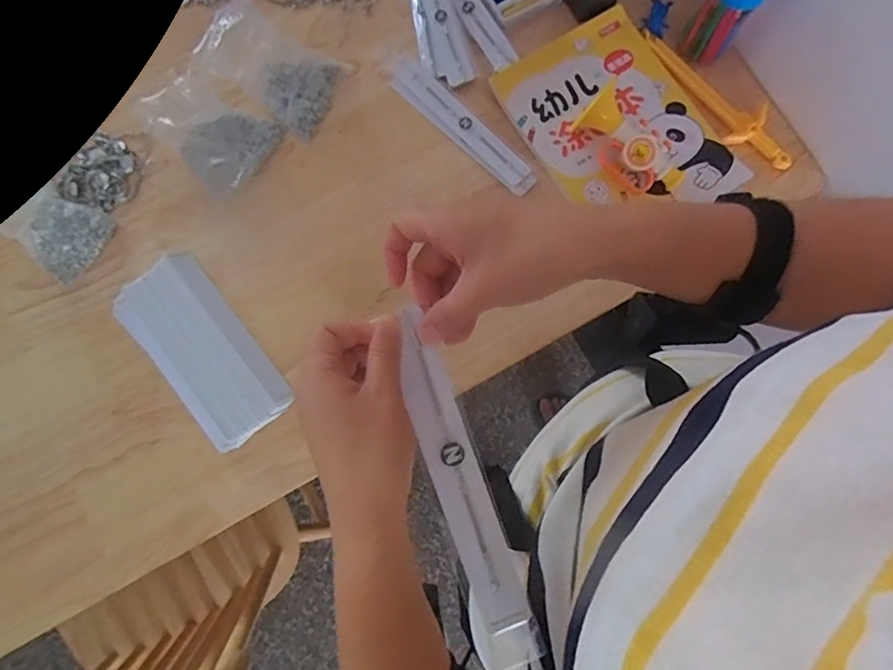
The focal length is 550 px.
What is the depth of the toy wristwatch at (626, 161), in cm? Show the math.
Opposite edges: (598, 154), (658, 154)
Physical span ≈ 6.5 cm
Apparent span = 658 − 598 = 60 px
Distance from the camera = focal length × physical span ÷ apparent span = 550 × 6.5 ÷ 60 = 59.6 cm
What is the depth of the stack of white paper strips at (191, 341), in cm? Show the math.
Opposite edges: (144, 273), (262, 428)
Physical span ≈ 20.4 cm
Apparent span = √((262 − 144)² + (428 − 273)²) = 195 px
Distance from the camera = focal length × physical span ÷ apparent span = 550 × 20.4 ÷ 195 = 57.5 cm
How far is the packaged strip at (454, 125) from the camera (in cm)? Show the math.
Opposite edges: (393, 63), (530, 189)
Physical span ≈ 21.3 cm
Apparent span = √((530 − 393)² + (189 − 63)²) = 186 px
Distance from the camera = focal length × physical span ÷ apparent span = 550 × 21.3 ÷ 186 = 63.0 cm
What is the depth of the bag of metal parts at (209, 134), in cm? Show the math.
Opposite edges: (167, 85), (258, 172)
Physical span ≈ 14.0 cm
Apparent span = √((258 − 167)² + (172 − 85)²) = 126 px
Distance from the camera = focal length × physical span ÷ apparent span = 550 × 14.0 ÷ 126 = 61.1 cm
